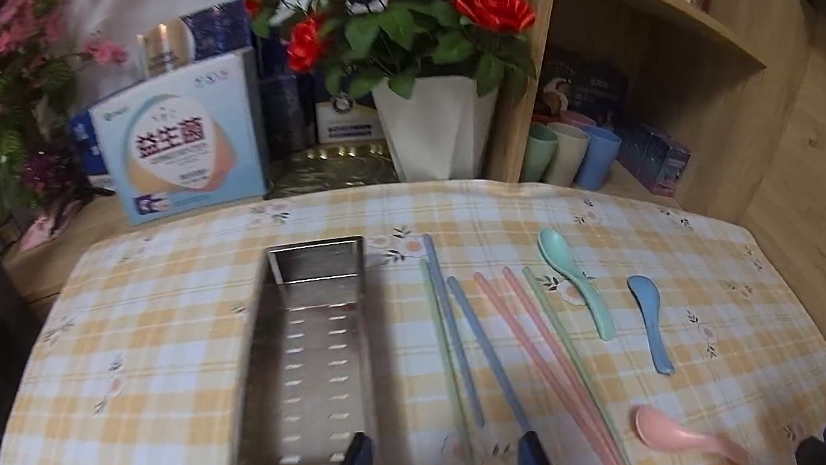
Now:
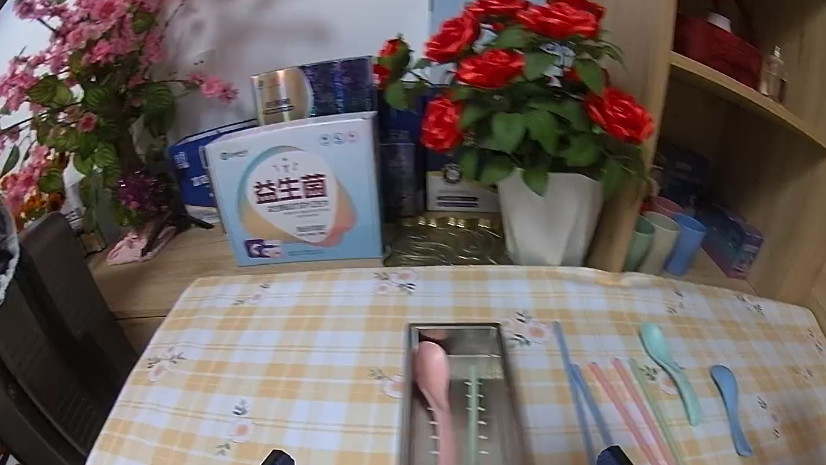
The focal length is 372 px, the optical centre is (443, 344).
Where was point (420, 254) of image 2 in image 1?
[304, 185]
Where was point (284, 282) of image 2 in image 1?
[166, 231]
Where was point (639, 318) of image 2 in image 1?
[539, 227]
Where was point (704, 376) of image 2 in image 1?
[618, 286]
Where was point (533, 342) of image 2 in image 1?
[409, 256]
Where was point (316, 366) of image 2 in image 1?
[183, 309]
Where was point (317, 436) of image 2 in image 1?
[179, 379]
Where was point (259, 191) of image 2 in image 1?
[142, 145]
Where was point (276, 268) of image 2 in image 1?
[163, 221]
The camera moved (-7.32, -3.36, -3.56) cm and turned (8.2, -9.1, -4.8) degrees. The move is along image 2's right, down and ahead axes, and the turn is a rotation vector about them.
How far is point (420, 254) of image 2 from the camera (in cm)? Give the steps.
Match in image 1: (304, 185)
Lens distortion: too large to triangulate
Depth by eye ≈ 61.1 cm
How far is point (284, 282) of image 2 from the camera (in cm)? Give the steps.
Match in image 1: (166, 231)
Lens distortion: too large to triangulate
Depth by eye ≈ 50.9 cm
